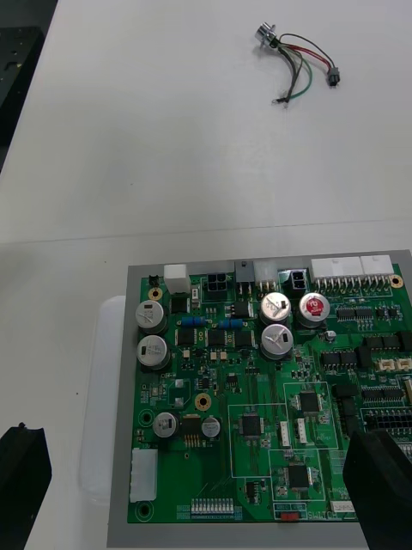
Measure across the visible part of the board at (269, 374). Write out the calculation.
Physical span ≈ 12.8 cm
Opposite edges: (269, 284), (269, 521)
Span in pixels = 521 − 284 = 237 px
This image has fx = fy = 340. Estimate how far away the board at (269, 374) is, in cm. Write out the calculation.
Depth = focal length × physical span ÷ span in pixels = 340 × 12.8 ÷ 237 = 18.4 cm
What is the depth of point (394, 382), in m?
0.19
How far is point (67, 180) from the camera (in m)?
0.49
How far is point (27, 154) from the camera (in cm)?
52.0
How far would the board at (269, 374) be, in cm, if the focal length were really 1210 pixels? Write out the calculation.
Depth = focal length × physical span ÷ span in pixels = 1210 × 12.8 ÷ 237 = 65.4 cm
